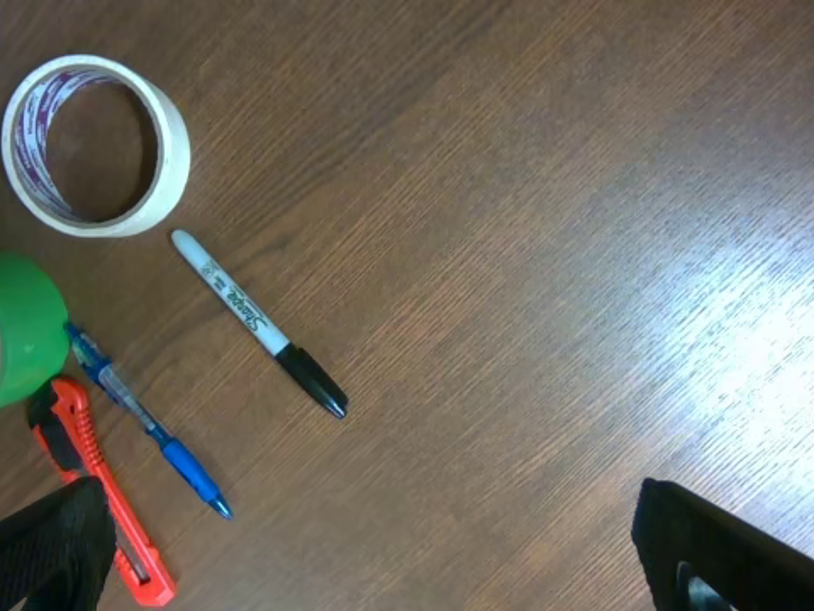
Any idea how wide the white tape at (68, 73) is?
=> Around 0.093 m
